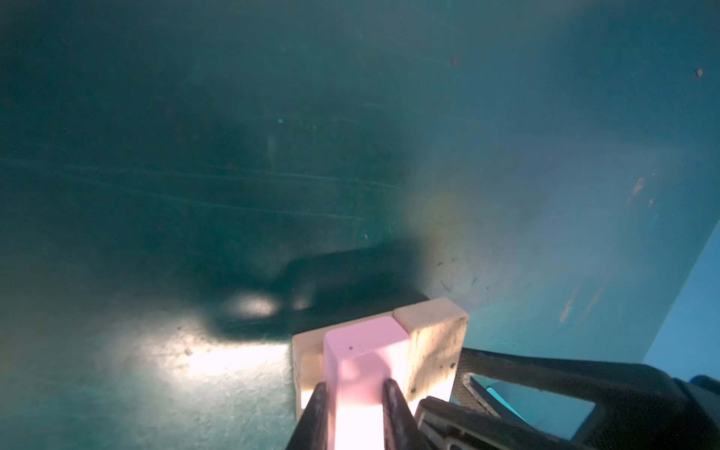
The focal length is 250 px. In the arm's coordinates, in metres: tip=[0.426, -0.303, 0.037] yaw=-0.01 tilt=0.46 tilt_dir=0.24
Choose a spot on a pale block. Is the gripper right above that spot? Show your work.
Pale block: pixel (433, 321)
Spot straight below the gripper: (353, 390)
Gap right in the picture ≈ 0.034 m
Gap up in the picture ≈ 0.019 m
Picture right, in the arm's axes = (cos(yaw), sin(yaw)) = (cos(-0.01), sin(-0.01)) = (1.000, -0.010)
Picture up, in the arm's axes = (-sin(yaw), cos(yaw)) = (0.010, 1.000)
Move = gap right × picture right + gap up × picture up = 0.034 × (1.000, -0.010) + 0.019 × (0.010, 1.000) = (0.034, 0.019) m
New position = tip + move = (0.426, -0.303) + (0.034, 0.019) = (0.460, -0.284) m
Distance to move = √(0.034² + 0.019²) = 0.039 m
Lined up (within 0.02 m)? 0.039 ≥ 0.02, so no
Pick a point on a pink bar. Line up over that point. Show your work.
Pink bar: pixel (366, 349)
Spot straight below the gripper: (353, 390)
Gap right in the picture ≈ 0.003 m
Gap up in the picture ≈ 0.019 m
Picture right, in the arm's axes = (cos(yaw), sin(yaw)) = (cos(-0.01), sin(-0.01)) = (1.000, -0.010)
Picture up, in the arm's axes = (-sin(yaw), cos(yaw)) = (0.010, 1.000)
Move = gap right × picture right + gap up × picture up = 0.003 × (1.000, -0.010) + 0.019 × (0.010, 1.000) = (0.003, 0.019) m
New position = tip + move = (0.426, -0.303) + (0.003, 0.019) = (0.429, -0.284) m
Distance to move = √(0.003² + 0.019²) = 0.019 m
Lined up before the move (within 0.02 m)? 0.019 < 0.02, so yes
